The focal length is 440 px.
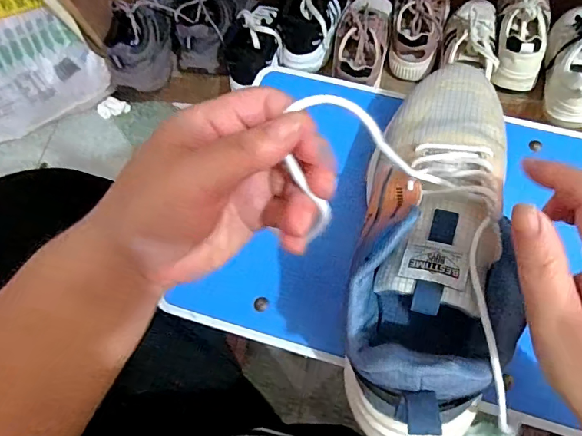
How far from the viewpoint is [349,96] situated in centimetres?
39.2

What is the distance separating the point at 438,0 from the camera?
0.772 meters

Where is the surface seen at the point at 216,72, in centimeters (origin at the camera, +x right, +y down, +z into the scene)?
(-13.0, -26.9, 83.2)

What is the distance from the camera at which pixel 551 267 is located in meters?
0.169

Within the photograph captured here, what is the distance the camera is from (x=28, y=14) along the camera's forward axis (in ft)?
2.793

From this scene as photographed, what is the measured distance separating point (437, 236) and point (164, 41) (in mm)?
743

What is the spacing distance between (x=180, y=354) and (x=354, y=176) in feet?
0.750

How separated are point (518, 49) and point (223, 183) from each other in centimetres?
65.5

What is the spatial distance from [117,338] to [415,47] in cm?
67.8

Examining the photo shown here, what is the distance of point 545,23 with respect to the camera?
0.696 m

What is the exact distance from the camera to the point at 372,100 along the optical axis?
0.390 meters

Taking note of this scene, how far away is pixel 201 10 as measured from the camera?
31.58 inches

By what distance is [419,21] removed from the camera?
2.465ft

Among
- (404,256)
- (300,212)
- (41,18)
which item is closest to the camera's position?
(300,212)

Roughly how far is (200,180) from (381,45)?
64.0 cm

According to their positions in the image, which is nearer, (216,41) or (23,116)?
(216,41)

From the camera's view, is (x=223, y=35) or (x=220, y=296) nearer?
(x=220, y=296)

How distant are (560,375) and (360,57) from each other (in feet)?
2.184

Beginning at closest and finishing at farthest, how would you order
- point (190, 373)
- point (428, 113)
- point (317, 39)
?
point (428, 113) < point (190, 373) < point (317, 39)

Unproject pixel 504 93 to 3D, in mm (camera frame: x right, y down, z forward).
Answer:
(390, -229, 737)

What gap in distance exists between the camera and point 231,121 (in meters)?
0.204

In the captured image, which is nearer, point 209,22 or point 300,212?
point 300,212

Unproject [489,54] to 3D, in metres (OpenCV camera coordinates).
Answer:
(0.335, -0.275, 0.682)
